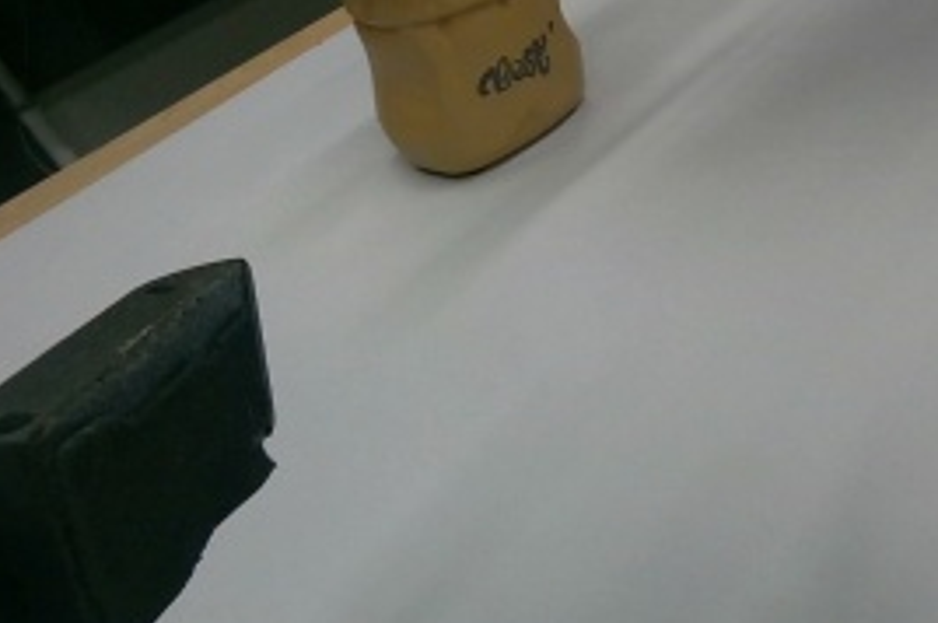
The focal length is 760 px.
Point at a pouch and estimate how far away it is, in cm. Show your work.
Position in the image: (467, 36)
Opposite edges: (373, 65), (557, 8)
Size in the image = sqrt((557 - 373)**2 + (65 - 8)**2) = 193 px
Real size ~ 7.0 cm
Distance = focal length * real size / size in the image = 760 * 7.0 / 193 = 27.6 cm
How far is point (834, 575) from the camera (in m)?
0.15
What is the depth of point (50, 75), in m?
1.47
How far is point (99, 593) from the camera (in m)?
0.07
